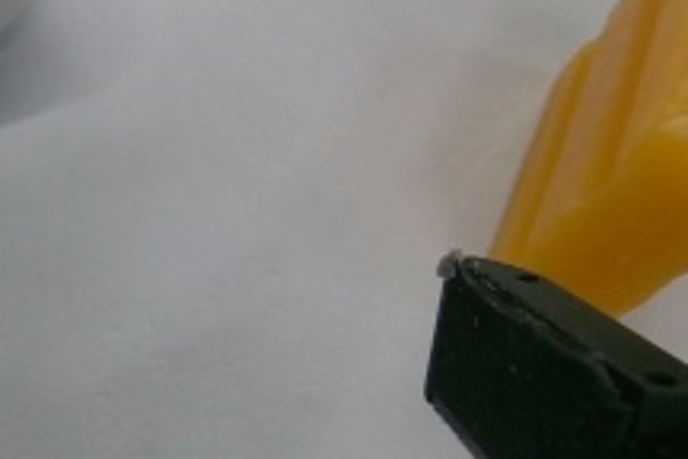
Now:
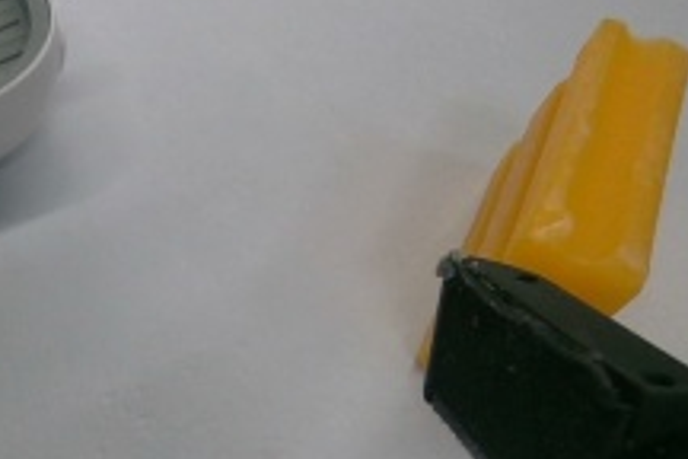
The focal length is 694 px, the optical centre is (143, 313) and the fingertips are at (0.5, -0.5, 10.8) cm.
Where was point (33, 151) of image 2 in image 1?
[23, 36]
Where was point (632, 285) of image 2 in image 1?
out of view
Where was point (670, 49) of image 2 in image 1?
out of view
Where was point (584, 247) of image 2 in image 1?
out of view
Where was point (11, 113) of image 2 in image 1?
out of view
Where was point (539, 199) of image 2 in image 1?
[671, 84]
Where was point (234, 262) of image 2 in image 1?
[261, 177]
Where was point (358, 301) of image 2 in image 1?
[405, 224]
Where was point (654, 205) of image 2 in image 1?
out of view
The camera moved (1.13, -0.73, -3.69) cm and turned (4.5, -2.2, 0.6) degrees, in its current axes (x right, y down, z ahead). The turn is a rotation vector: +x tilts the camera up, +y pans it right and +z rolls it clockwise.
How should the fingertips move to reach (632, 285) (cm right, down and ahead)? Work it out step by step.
In image 1: out of view, so can't triangulate
Depth by eye ≈ 16.3 cm
Right of the camera = (x − centre x) × depth / focal length = (632 − 143) × 16.3 / 694 = 11.5 cm
Down from the camera = (y − centre y) × depth / focal length = (285 − 313) × 16.3 / 694 = -0.7 cm
Offset = (right, down, depth) − fingertips = (11.5, -0.7, 16.3) − (0.5, -0.5, 10.8) = (11.0, -0.2, 5.5) cm
If I closed now, would that point be between the fingertips? no
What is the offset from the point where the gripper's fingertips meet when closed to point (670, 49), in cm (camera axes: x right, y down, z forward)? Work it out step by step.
In image 1: out of view, so can't triangulate
Depth by eye ≈ 21.0 cm
Right of the camera ≈ 16.1 cm
Down from the camera ≈ -8.1 cm
Offset = (right, down, depth) − fingertips = (16.1, -8.1, 21.0) − (0.5, -0.5, 10.8) = (15.6, -7.6, 10.2) cm
If I closed now, would that point be between the fingertips? no
